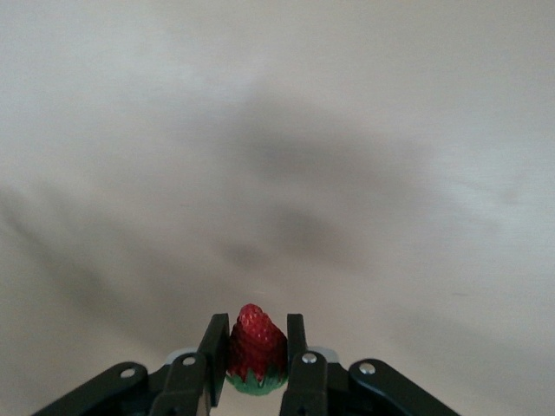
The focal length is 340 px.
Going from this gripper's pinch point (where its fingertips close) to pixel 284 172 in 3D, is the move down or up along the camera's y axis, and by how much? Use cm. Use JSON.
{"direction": "up", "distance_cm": 8.9}

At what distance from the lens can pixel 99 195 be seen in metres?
0.331

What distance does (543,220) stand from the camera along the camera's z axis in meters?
0.215

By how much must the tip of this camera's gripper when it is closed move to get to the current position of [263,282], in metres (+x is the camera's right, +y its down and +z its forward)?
(-0.003, 0.002, 0.120)

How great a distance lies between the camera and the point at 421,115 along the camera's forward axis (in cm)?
23.1

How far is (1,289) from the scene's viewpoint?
1.294 feet

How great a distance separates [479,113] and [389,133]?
0.190ft

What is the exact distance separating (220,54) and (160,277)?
207mm

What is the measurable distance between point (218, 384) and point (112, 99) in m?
0.284

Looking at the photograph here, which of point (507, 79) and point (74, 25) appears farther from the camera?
point (74, 25)

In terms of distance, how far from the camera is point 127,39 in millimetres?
301

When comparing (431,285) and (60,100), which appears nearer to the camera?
(431,285)

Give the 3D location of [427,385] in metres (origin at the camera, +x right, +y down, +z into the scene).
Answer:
(0.111, 0.132, 0.249)

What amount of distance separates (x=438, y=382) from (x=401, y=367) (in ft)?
0.088

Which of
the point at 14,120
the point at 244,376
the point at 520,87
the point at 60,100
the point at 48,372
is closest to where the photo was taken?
the point at 244,376

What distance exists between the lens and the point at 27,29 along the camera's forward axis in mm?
337

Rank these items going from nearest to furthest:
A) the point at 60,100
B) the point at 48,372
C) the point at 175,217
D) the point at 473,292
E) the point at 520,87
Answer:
the point at 520,87
the point at 473,292
the point at 175,217
the point at 60,100
the point at 48,372

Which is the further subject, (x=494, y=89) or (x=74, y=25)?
(x=74, y=25)

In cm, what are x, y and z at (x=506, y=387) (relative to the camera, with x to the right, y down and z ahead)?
(15.9, 12.5, 23.2)

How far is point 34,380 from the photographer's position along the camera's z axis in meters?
0.392

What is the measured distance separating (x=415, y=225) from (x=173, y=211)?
0.204 meters

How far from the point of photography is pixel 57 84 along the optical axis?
333 mm

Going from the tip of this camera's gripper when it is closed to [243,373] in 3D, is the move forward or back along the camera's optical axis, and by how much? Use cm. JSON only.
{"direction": "back", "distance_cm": 2.8}

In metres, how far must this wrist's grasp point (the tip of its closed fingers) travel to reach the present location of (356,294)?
0.119

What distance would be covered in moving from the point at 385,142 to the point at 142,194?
0.721ft

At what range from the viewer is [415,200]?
0.238 m

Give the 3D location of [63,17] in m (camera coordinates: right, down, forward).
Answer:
(-0.209, -0.185, 0.321)
